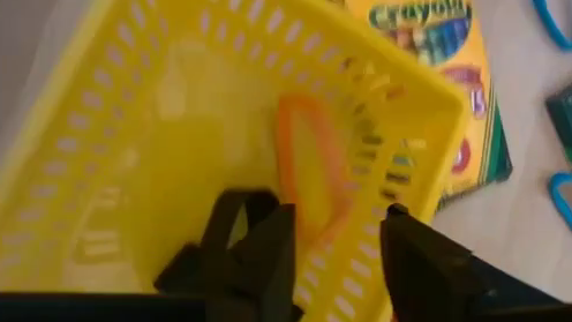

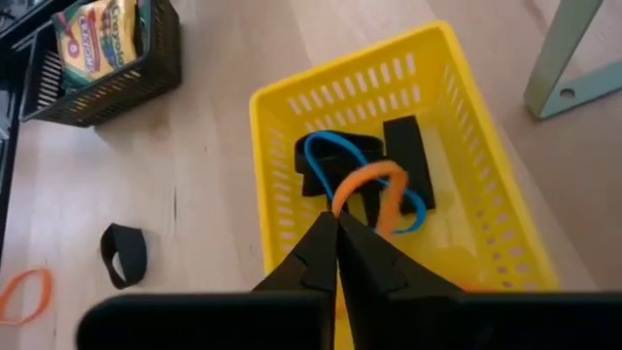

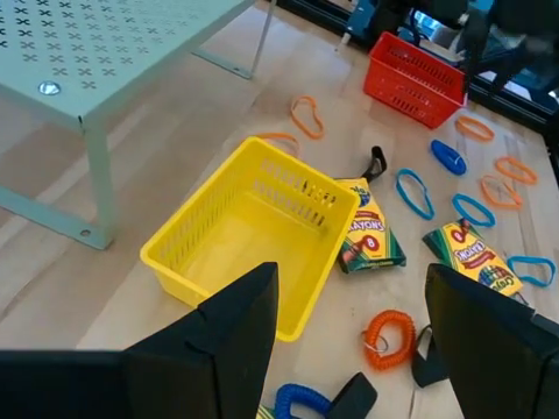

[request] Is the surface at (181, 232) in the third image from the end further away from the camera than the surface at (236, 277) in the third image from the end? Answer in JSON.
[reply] {"value": true}
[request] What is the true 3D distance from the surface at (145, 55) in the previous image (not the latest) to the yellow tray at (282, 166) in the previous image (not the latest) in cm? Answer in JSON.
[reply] {"value_cm": 16.8}
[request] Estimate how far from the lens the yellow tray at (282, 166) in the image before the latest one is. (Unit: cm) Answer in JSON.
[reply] {"value_cm": 18.6}
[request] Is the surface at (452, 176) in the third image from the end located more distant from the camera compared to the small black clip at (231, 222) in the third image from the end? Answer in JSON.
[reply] {"value": true}
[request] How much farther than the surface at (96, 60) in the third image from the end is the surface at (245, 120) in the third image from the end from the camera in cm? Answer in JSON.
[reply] {"value_cm": 5.7}
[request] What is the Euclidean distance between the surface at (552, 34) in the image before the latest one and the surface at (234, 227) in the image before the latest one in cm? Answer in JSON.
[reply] {"value_cm": 21.0}
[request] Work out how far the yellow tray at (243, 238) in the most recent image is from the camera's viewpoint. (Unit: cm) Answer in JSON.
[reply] {"value_cm": 33.8}
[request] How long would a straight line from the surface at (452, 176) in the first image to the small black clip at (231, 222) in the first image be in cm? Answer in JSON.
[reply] {"value_cm": 10.1}
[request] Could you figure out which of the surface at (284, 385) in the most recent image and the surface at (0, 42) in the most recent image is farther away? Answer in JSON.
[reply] {"value": "surface at (284, 385) in the most recent image"}
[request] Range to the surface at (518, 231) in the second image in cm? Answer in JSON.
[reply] {"value_cm": 12.1}
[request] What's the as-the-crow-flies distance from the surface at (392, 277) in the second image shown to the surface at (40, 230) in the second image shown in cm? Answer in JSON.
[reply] {"value_cm": 38.7}
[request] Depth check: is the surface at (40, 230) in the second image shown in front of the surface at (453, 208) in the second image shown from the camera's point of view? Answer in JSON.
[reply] {"value": false}
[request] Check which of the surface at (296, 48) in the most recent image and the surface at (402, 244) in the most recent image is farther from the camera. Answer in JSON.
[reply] {"value": "surface at (296, 48) in the most recent image"}
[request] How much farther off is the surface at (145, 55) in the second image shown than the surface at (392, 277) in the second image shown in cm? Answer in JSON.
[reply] {"value_cm": 19.4}
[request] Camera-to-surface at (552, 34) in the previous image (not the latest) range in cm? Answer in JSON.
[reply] {"value_cm": 13.0}
